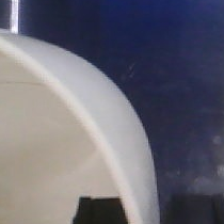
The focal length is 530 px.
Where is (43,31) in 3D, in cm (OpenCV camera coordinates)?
(-5.5, -6.5, 42.7)

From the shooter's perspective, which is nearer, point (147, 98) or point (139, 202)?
point (139, 202)

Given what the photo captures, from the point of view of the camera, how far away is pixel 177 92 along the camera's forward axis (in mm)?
386

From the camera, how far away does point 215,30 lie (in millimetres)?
423

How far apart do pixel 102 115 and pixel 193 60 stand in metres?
0.31

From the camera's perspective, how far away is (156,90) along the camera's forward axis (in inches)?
15.25

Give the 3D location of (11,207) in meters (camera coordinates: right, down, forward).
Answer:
(-0.031, 0.030, 0.170)

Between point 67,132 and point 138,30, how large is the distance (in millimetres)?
273

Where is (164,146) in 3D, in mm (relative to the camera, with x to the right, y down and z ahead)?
(36, 23, 356)

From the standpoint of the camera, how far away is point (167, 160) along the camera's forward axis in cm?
34.9

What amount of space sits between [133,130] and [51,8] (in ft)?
1.11

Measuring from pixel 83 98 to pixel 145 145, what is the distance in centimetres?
3.4

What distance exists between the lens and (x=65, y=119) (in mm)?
164

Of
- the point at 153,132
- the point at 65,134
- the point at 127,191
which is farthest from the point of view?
the point at 153,132

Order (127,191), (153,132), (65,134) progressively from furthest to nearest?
(153,132) > (65,134) > (127,191)

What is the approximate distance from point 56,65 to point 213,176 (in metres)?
0.25

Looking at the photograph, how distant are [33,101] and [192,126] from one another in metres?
0.22

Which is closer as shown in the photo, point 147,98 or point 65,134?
point 65,134

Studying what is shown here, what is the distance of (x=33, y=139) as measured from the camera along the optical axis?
16.7cm

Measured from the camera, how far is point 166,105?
0.38 metres

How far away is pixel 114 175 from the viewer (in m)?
0.09

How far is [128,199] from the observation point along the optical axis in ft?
0.30
